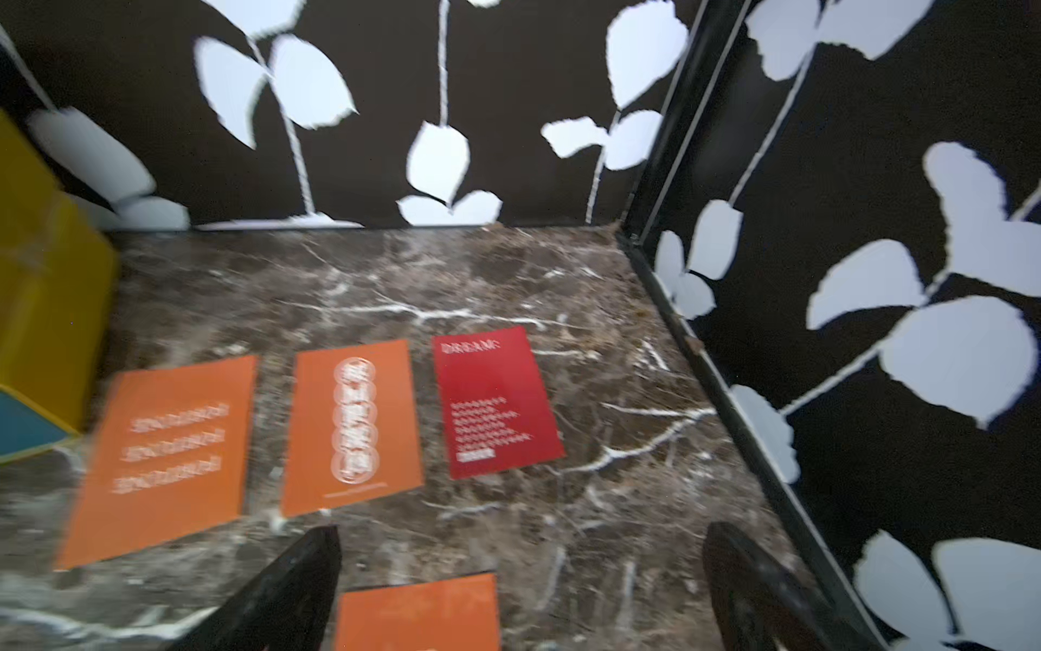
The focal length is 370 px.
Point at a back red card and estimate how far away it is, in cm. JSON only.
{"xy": [495, 400], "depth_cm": 34.2}
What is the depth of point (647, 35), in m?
0.397
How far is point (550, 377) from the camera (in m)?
0.368
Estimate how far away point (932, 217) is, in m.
0.267
